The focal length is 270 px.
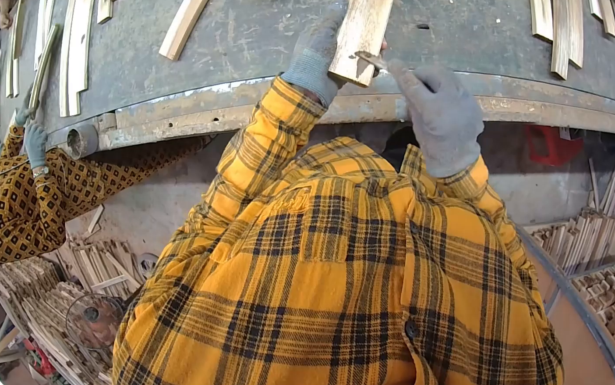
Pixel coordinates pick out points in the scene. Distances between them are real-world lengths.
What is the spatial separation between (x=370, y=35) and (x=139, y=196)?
72.52 inches

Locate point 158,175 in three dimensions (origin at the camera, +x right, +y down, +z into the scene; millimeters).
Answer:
(-959, -103, 1541)

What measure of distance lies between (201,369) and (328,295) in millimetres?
92

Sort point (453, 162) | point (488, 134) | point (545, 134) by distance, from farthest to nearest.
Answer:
point (488, 134)
point (545, 134)
point (453, 162)

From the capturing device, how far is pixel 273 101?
259mm

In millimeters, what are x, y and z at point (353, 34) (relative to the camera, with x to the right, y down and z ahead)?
(47, -163, 242)

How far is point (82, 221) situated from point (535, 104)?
2.94 metres

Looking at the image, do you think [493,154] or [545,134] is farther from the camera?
[493,154]

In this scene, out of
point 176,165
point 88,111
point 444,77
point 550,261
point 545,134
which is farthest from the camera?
point 176,165

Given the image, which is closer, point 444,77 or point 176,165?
point 444,77

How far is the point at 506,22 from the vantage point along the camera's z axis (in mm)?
313

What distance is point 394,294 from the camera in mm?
159

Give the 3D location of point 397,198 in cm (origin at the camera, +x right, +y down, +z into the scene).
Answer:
(7.0, 0.5, 20.1)

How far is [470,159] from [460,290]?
154 millimetres

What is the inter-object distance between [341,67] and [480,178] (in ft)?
0.64

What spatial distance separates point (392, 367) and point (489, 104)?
0.44 m

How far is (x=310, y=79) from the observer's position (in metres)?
0.24

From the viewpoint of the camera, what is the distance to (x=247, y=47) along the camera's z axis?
42.5 cm

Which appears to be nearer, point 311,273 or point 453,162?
point 311,273

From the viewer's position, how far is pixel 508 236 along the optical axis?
0.907ft

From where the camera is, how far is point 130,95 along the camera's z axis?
487 mm

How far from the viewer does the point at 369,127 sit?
1.25 meters

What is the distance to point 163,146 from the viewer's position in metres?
1.01
